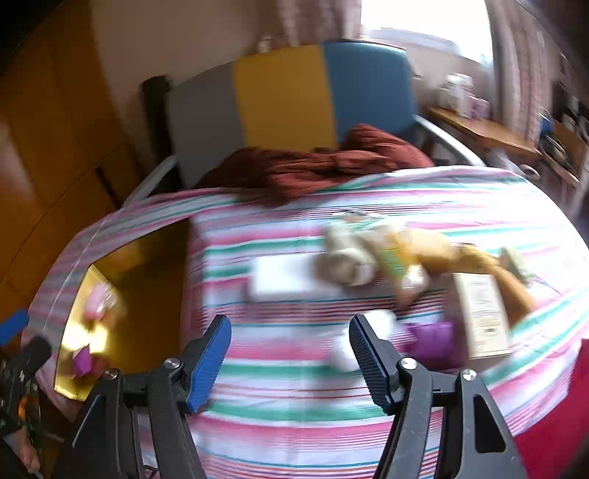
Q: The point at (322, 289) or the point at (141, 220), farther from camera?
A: The point at (141, 220)
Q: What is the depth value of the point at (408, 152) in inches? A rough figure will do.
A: ~21 inches
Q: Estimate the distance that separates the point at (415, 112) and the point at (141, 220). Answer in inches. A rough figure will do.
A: ~43 inches
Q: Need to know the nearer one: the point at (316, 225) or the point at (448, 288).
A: The point at (448, 288)
